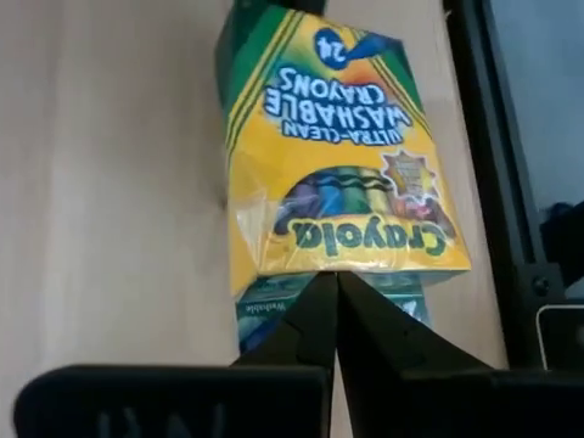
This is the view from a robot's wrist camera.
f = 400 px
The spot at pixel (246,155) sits 12.2 cm from the camera.
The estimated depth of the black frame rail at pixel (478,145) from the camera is 21.0 cm.
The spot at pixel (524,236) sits 19.6 cm from the camera.
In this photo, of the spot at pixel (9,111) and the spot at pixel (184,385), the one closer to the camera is the spot at pixel (184,385).
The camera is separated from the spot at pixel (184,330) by 15.4 cm.
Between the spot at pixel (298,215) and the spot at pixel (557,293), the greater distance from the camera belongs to the spot at pixel (557,293).
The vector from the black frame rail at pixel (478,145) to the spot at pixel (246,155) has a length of 14.5 cm.
